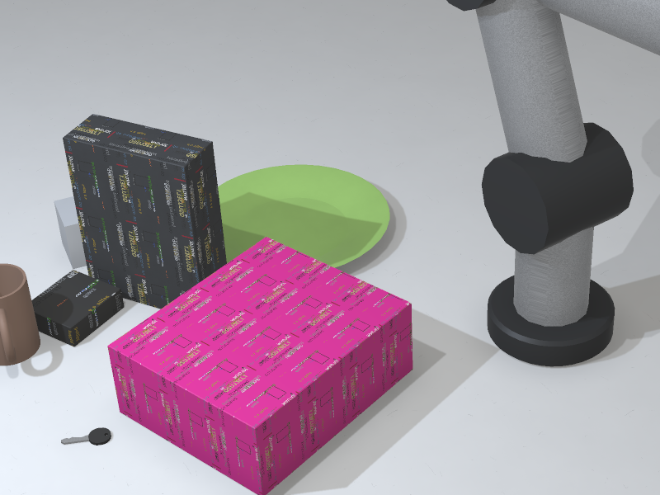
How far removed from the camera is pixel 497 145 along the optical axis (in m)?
1.863

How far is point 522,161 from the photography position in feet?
4.524

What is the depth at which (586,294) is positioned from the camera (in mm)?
1483

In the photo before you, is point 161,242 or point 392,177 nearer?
point 161,242

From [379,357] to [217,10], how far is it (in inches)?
39.10

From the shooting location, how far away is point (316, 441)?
1.389 metres

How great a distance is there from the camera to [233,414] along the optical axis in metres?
1.312

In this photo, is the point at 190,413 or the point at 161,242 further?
the point at 161,242

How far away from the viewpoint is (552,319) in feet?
4.858

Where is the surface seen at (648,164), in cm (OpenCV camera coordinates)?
(41.7, -10.8, 180.4)

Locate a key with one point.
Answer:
(92, 437)

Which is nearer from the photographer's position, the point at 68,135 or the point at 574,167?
the point at 574,167

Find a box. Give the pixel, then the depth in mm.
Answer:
(145,207), 1521 mm

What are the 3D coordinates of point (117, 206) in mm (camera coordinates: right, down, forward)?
(-237, -46, 1542)

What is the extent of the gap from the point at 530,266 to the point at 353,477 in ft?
0.961

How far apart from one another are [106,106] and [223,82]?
17.7 centimetres

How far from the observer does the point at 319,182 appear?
1786 millimetres

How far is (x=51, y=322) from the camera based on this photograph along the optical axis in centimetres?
155.5

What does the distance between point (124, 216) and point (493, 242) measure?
0.450 metres
